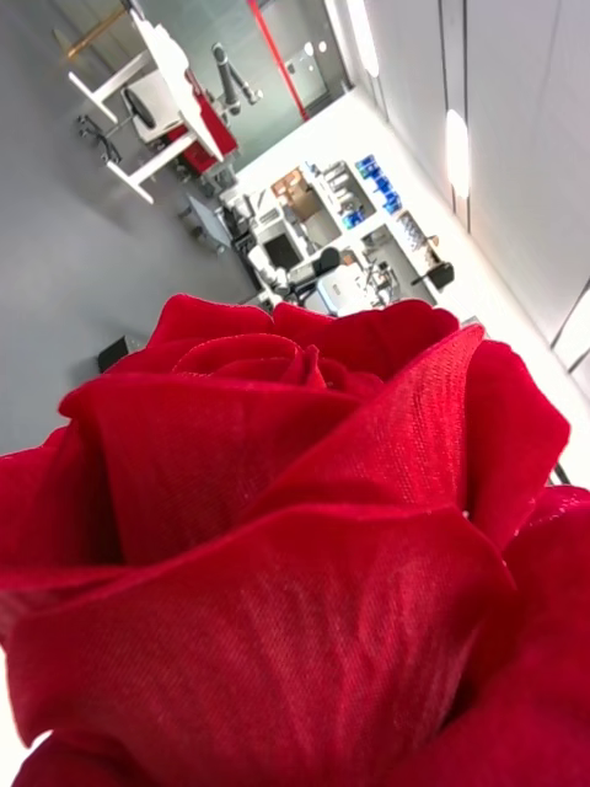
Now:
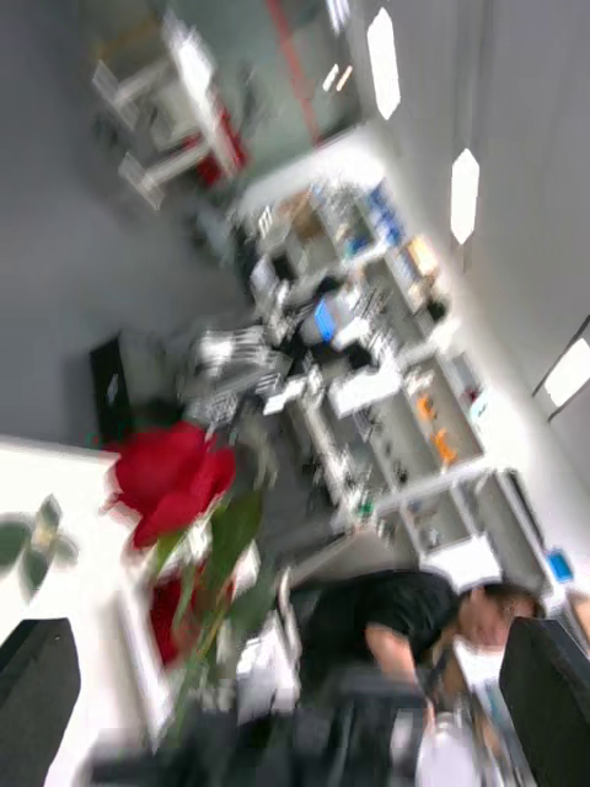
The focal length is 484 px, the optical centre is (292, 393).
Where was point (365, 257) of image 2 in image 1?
[366, 226]
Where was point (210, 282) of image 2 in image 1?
[212, 271]
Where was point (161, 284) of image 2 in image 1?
[163, 279]
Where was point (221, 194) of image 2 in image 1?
[213, 181]
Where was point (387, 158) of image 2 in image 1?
[377, 121]
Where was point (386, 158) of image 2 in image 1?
[376, 122]
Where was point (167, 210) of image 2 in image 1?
[161, 204]
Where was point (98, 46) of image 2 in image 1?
[71, 44]
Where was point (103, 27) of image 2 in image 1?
[74, 24]
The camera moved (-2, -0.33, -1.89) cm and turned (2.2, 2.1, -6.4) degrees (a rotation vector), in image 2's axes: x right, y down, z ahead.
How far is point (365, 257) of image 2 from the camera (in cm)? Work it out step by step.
Match in image 1: (366, 226)
Lens distortion: small
Corrected for the turn = (366, 226) rotated by (-2.2, -2.1, 6.4) degrees = (364, 255)
Parallax in y = 255 - 257 = -2 px, too small to triangulate
Depth by eye ~ 613.0 cm
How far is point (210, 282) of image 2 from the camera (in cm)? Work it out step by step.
Match in image 1: (212, 271)
Lens distortion: small
Corrected for the turn = (212, 271) rotated by (-2.2, -2.1, 6.4) degrees = (208, 281)
Parallax in x = 208 - 210 = -2 px, too small to triangulate
Depth by eye ~ 505.8 cm
